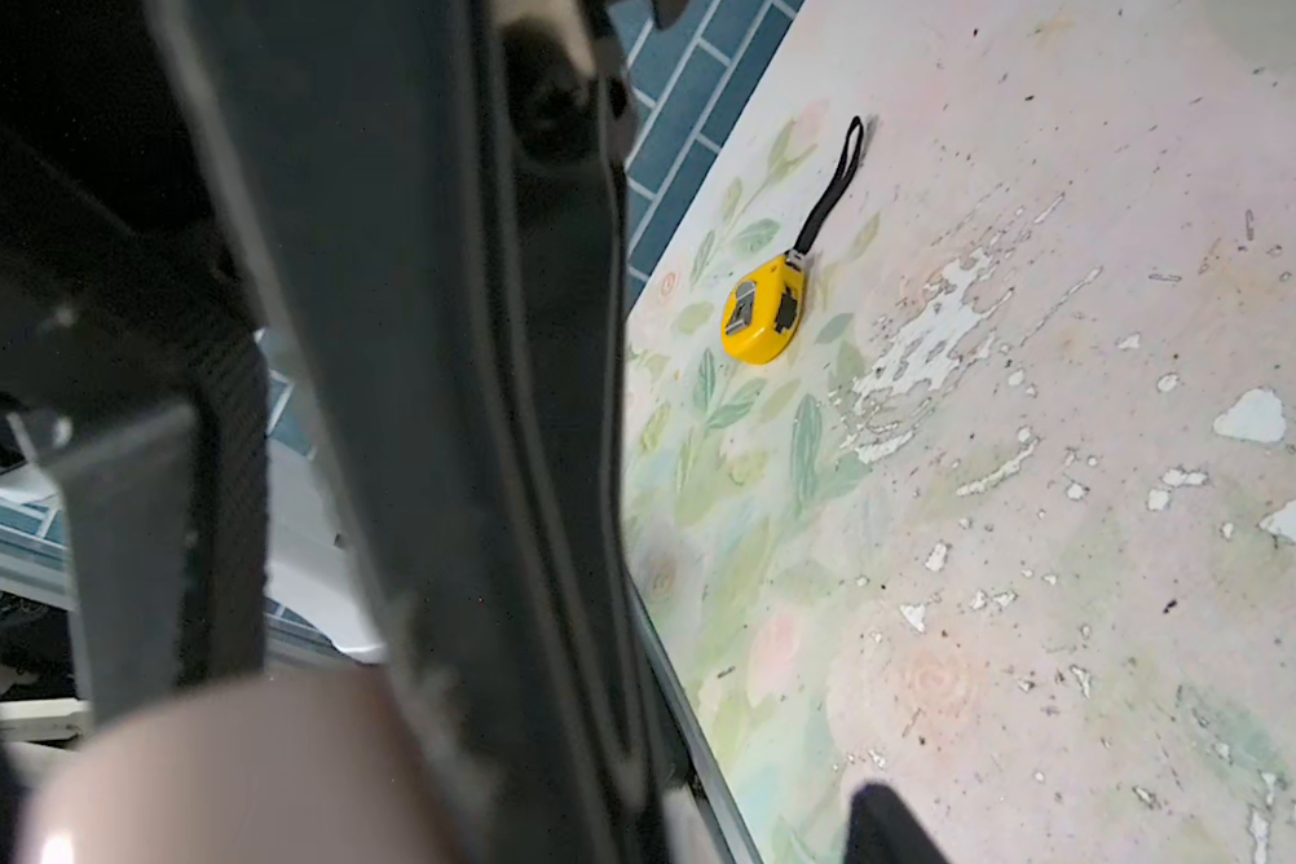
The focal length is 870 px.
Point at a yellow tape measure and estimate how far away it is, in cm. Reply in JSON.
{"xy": [768, 300], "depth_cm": 52.3}
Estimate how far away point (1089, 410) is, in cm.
33.6
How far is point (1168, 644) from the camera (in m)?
0.278
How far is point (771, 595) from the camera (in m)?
0.446
